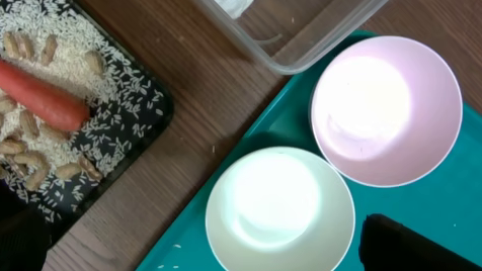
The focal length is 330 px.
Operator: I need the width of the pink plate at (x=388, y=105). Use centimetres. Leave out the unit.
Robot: 11.7
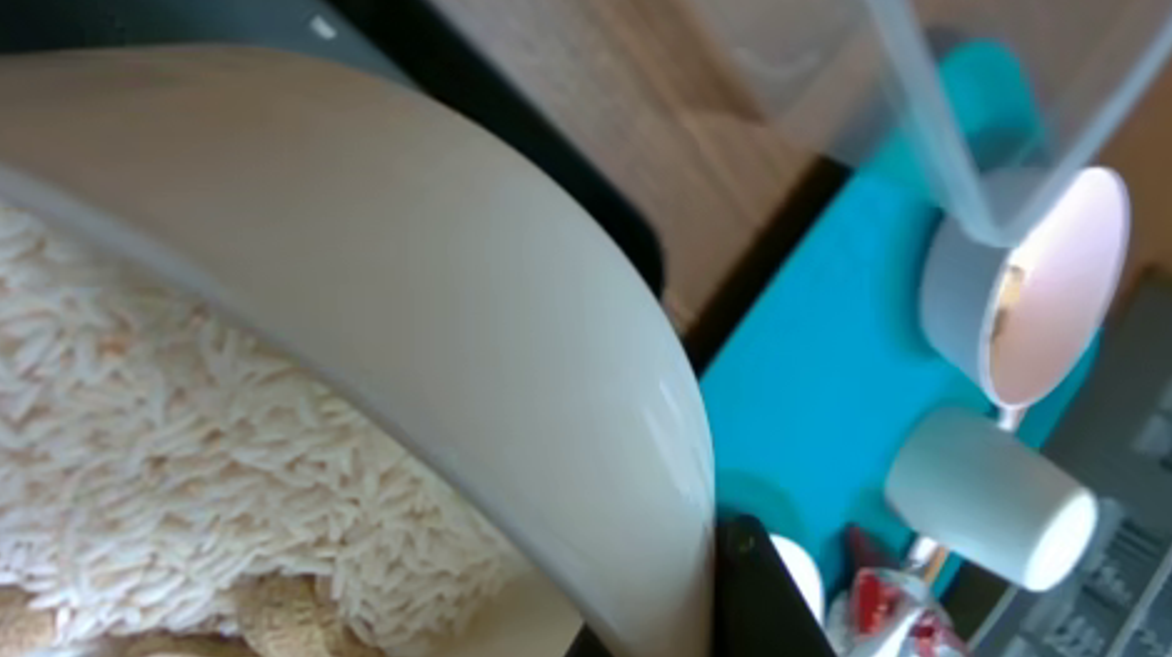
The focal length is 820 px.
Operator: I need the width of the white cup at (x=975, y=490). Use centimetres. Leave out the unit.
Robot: 6.3
